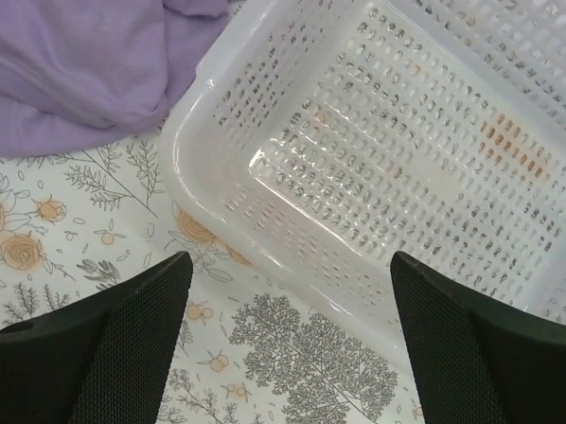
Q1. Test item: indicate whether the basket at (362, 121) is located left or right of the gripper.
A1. The basket at (362, 121)? right.

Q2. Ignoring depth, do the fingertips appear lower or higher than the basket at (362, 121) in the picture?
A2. In the picture, the fingertips appear lower than the basket at (362, 121).

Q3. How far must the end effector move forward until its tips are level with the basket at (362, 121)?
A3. Approximately 17.8 centimetres.

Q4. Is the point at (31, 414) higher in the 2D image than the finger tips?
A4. No.

